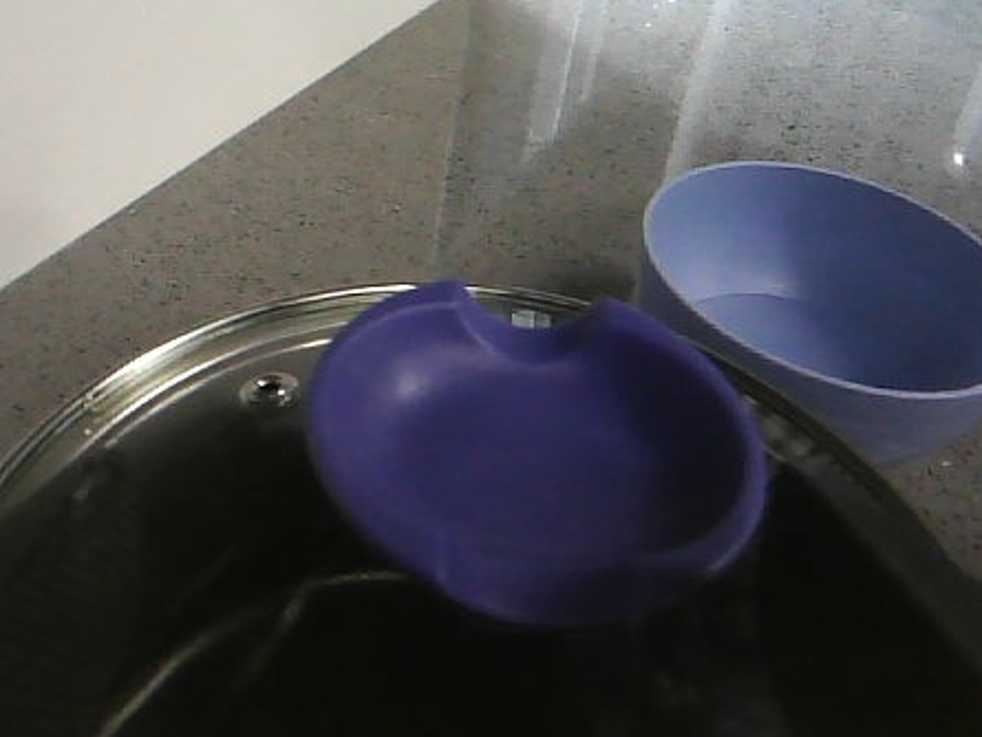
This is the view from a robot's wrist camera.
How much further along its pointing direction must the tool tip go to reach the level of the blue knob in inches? About 1.4 in.
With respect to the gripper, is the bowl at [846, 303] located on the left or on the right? Right.
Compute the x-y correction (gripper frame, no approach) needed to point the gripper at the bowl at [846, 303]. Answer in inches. 7.0 in right and 5.3 in down.
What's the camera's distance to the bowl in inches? About 19.3 in.
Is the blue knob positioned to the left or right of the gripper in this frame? Right.
